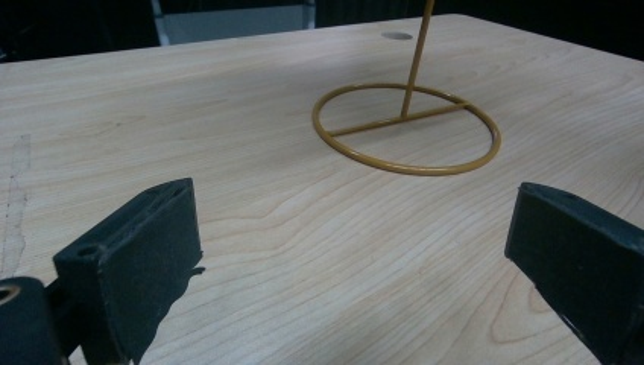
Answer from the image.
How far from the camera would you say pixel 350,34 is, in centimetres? Estimated at 51.4 centimetres.
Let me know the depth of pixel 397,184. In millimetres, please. 220 millimetres.
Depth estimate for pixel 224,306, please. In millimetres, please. The depth is 146 millimetres.
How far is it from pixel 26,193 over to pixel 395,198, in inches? They're about 8.9 inches apart.
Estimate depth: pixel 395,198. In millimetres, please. Roughly 209 millimetres from the viewpoint.
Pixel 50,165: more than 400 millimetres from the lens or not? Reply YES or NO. NO
